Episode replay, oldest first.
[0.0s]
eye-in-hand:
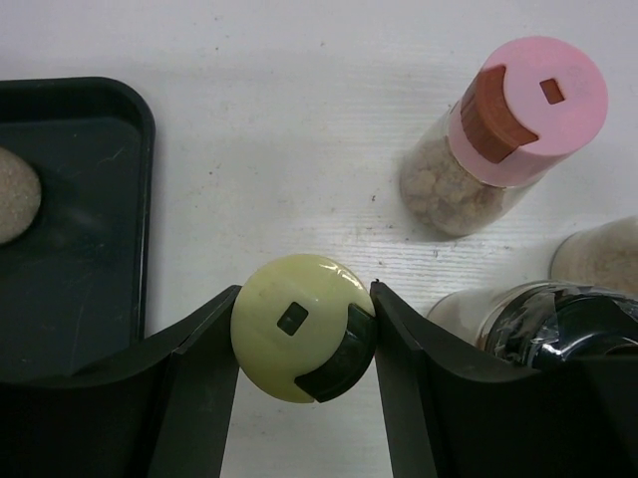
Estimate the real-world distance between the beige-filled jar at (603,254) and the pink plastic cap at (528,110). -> 0.097 m.
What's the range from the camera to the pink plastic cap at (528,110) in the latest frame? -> 0.135 m.
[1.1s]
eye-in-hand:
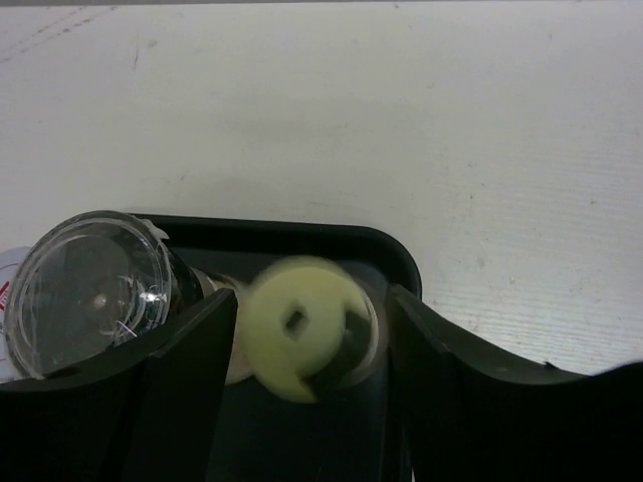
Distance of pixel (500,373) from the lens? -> 0.068 m.
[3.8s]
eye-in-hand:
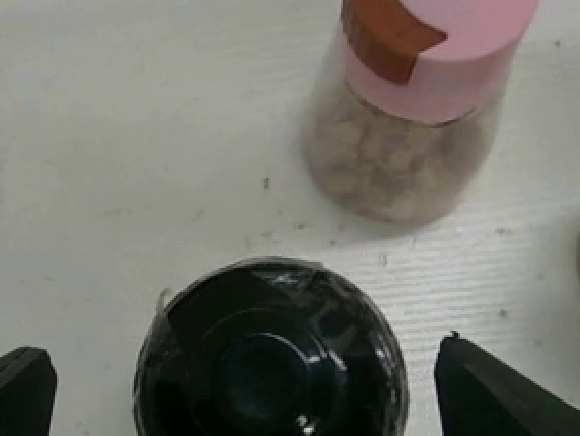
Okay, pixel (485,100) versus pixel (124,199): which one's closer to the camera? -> Pixel (485,100).
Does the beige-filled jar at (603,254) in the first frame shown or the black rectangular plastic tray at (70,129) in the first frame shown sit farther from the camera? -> The black rectangular plastic tray.
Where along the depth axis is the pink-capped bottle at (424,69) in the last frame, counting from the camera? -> 0.189 m.
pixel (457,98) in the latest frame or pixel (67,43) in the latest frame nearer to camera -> Pixel (457,98) in the latest frame.
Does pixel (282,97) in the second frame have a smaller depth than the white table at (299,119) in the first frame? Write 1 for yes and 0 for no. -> 0
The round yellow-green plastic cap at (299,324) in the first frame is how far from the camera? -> 0.117 m.
